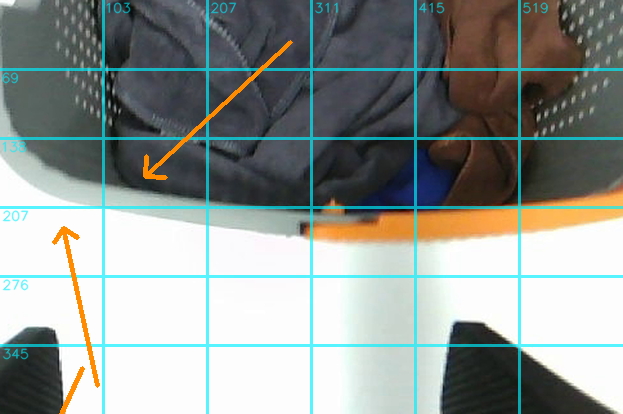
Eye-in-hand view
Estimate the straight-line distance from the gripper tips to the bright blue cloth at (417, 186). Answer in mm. Around 239 mm.
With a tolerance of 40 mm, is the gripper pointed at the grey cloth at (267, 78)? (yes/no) Yes.
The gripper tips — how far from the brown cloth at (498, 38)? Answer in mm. Around 267 mm.
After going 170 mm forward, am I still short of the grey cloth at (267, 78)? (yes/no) Yes.
